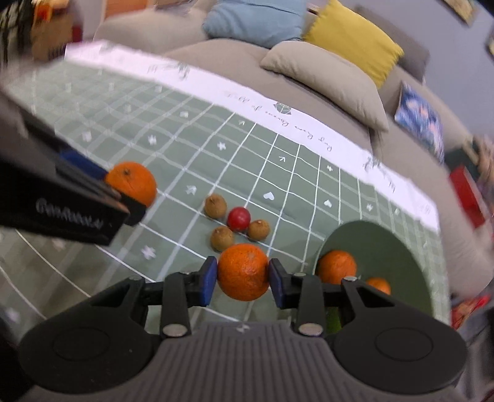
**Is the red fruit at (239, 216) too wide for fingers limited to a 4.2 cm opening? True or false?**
false

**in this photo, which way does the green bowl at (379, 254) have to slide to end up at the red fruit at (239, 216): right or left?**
left

